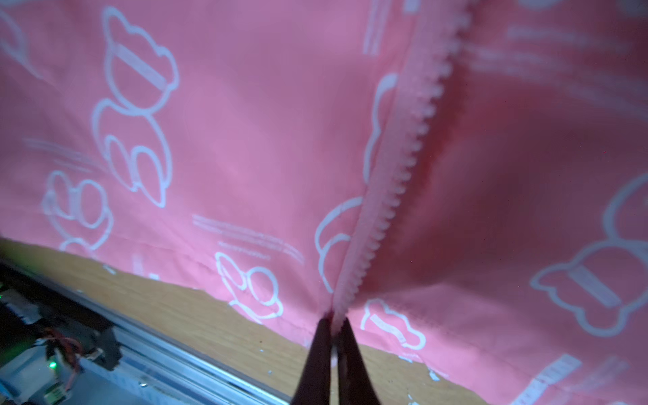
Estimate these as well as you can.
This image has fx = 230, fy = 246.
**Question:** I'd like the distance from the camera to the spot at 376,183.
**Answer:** around 69 mm

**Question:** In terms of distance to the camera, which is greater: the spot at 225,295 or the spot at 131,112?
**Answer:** the spot at 225,295

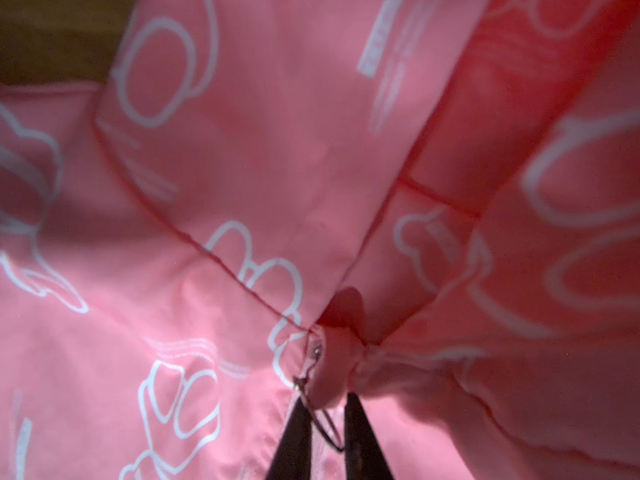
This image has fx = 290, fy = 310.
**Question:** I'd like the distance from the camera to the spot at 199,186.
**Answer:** around 91 mm

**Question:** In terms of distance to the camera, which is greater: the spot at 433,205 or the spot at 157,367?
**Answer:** the spot at 157,367

